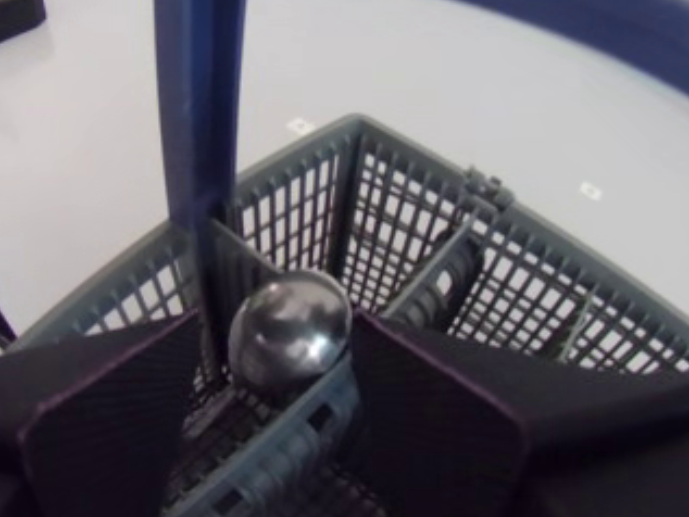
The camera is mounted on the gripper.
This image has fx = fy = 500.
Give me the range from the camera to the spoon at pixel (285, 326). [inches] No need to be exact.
Approximately 6 in.
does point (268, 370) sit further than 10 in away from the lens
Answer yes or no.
No
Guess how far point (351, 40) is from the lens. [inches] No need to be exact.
The depth is 18 in.
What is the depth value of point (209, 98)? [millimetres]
Roughly 115 mm from the viewpoint.
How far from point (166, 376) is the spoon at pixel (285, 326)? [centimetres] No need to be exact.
The distance is about 5 cm.
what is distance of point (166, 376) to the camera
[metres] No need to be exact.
It's about 0.10 m away.
